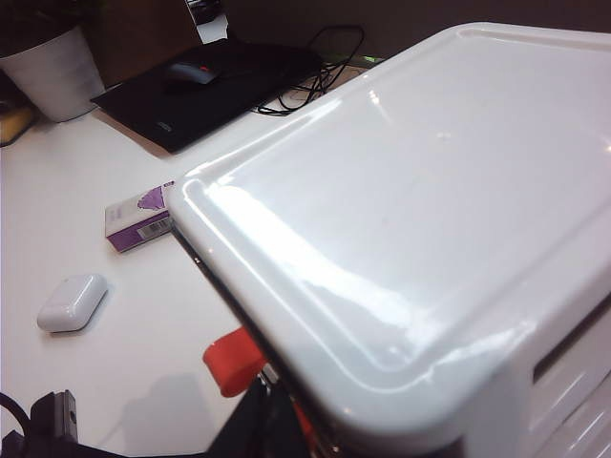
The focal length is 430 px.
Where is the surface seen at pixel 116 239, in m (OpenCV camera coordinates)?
(-0.186, 0.012, 0.417)

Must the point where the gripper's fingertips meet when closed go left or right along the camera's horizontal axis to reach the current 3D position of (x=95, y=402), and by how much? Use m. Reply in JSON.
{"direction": "left", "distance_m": 0.138}

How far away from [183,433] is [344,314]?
0.22 meters

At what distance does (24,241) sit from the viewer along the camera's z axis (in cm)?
50.1

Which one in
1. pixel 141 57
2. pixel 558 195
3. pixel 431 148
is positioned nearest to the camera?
pixel 558 195

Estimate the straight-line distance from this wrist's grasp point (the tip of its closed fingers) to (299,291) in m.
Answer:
0.02

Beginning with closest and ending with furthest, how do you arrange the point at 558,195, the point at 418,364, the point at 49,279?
1. the point at 418,364
2. the point at 558,195
3. the point at 49,279

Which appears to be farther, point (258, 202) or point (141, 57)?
point (141, 57)

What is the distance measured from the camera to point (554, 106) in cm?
13.6

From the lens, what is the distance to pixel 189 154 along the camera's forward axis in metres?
0.56

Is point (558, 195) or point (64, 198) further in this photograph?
point (64, 198)

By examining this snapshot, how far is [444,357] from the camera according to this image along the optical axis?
0.08 metres

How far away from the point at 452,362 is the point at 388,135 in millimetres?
90

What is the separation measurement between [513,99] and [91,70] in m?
0.87

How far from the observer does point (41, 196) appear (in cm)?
58.6

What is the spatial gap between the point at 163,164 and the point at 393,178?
19.17 inches

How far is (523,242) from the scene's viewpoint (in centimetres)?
9.7

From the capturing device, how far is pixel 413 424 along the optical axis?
0.244 ft

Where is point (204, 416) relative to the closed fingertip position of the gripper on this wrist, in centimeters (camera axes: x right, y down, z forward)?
(-5.6, 7.9, 17.2)

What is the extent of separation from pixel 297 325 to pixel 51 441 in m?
0.18

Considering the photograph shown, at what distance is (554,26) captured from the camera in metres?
0.39

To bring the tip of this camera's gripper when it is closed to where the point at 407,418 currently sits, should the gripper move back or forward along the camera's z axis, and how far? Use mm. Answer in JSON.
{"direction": "back", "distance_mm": 21}

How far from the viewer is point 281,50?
0.72 metres

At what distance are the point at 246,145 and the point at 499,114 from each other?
0.298 ft

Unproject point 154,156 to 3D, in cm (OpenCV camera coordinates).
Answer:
(-21.2, -9.7, 58.9)

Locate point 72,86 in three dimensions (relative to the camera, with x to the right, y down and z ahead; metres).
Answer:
(-0.436, -0.258, 0.796)

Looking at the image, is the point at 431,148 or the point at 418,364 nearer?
the point at 418,364
